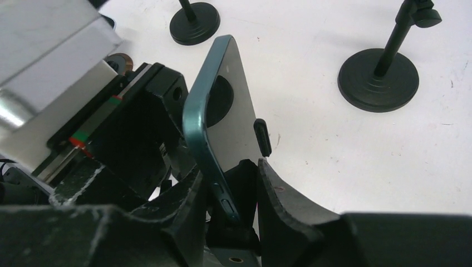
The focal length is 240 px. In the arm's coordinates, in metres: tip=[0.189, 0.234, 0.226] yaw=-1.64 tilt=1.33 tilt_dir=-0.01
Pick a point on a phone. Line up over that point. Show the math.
Phone: pixel (219, 119)
Where the gripper would land: (233, 164)
Error right in the image ≈ 0.007 m, ignoring height (the point only appears left of the landing spot because of the viewpoint)
Error up in the image ≈ 0.002 m
Image right, in the arm's axes = (cos(yaw), sin(yaw)) = (cos(-1.64), sin(-1.64)) = (-0.069, -0.998)
Image up, in the arm's axes = (-sin(yaw), cos(yaw)) = (0.998, -0.069)
Move = error right × image right + error up × image up = 0.007 × (-0.069, -0.998) + 0.002 × (0.998, -0.069) = (0.002, -0.007) m
New position = tip + move = (0.189, 0.234) + (0.002, -0.007) = (0.191, 0.227) m
Distance to move = √(0.002² + (-0.007)²) = 0.007 m
Lined up before moving (within 0.02 m)? 0.007 < 0.02, so yes
